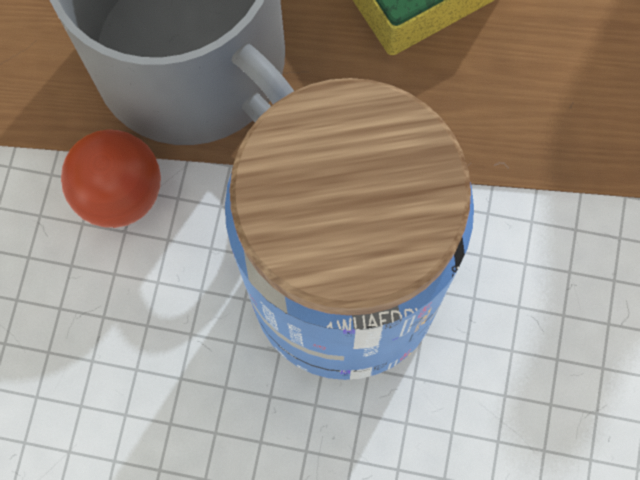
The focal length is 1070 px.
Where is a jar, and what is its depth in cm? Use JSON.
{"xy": [348, 224], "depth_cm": 32.9}
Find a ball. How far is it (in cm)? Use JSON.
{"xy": [110, 178], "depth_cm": 44.5}
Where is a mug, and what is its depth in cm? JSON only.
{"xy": [187, 82], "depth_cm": 42.5}
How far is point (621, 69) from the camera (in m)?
0.499
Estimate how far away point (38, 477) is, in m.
0.456
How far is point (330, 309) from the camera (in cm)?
32.8
